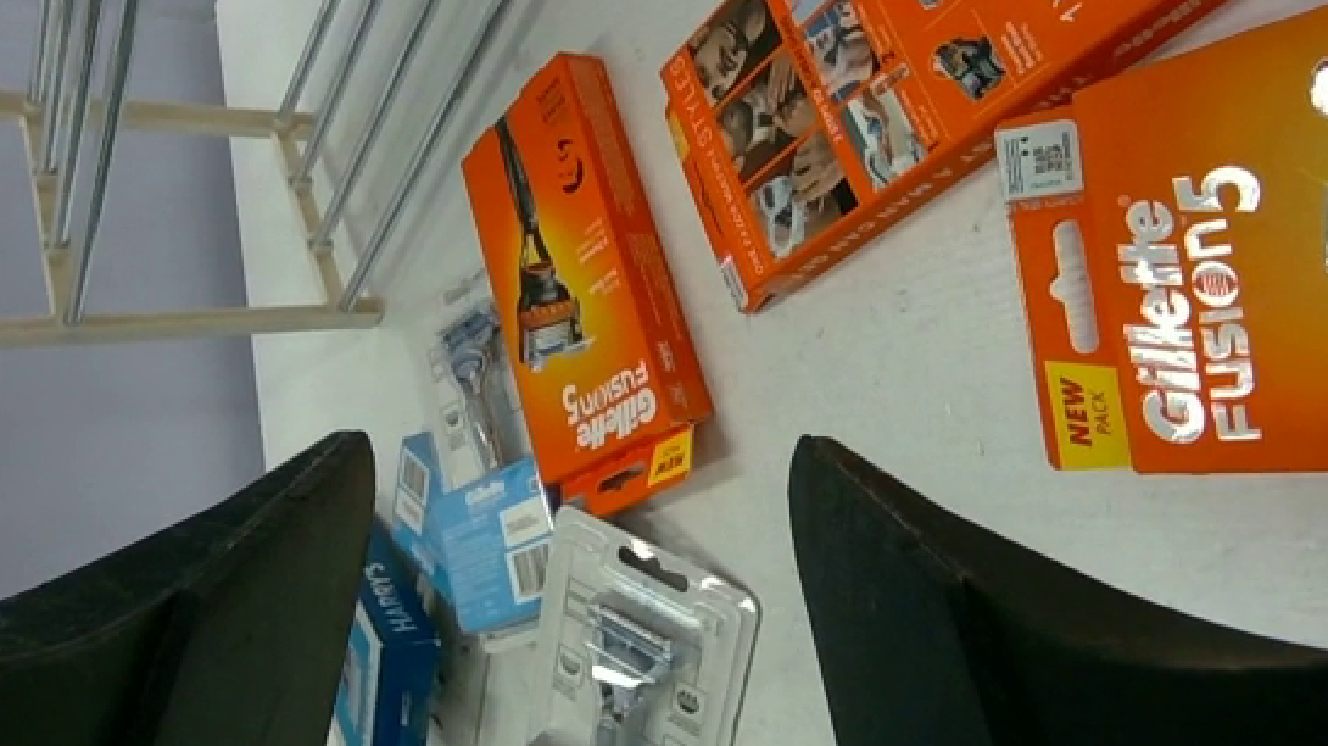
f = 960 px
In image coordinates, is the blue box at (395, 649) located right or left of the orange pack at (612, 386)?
Left
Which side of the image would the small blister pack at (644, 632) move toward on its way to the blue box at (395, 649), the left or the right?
Left
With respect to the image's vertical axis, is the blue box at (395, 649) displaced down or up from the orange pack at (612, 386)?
Down
